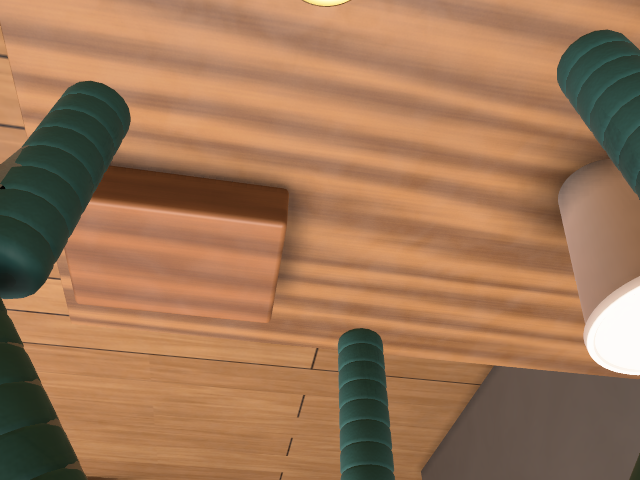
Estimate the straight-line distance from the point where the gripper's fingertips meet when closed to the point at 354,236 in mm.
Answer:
484

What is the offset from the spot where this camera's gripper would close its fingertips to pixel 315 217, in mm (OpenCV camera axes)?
(-11, -14, 463)

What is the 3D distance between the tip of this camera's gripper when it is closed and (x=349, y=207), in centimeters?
45.5

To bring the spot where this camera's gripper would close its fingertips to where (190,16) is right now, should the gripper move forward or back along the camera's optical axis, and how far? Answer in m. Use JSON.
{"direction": "forward", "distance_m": 0.313}

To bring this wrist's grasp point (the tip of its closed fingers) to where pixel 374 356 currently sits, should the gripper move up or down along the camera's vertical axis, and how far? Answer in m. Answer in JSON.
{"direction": "down", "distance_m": 0.045}

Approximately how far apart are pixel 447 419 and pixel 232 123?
2.039m

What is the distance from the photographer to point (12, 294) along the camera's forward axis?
81 millimetres

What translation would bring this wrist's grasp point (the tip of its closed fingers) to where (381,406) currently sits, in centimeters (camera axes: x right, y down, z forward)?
(1.0, 5.6, 1.7)

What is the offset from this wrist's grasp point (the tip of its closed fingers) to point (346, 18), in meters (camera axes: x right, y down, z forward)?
(0.016, -0.172, 0.314)

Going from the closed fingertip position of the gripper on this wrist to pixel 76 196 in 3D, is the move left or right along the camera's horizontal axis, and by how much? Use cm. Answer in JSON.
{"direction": "left", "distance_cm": 4.7}

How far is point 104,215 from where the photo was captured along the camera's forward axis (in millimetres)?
511

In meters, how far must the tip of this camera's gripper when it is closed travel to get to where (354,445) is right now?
0.064

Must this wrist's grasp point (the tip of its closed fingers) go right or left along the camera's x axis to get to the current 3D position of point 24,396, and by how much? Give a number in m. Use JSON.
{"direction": "left", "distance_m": 0.041}

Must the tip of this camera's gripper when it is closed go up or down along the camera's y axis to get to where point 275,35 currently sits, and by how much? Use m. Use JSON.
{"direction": "up", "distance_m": 0.161}

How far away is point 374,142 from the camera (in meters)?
0.526

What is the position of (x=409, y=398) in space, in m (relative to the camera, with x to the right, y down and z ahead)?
(0.356, 0.630, 2.136)

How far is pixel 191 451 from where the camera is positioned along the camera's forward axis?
8.027 feet

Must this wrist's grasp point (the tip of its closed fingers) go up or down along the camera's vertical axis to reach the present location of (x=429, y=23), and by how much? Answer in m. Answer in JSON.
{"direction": "up", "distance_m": 0.169}

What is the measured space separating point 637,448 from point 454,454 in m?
1.094

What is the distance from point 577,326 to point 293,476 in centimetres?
222.4
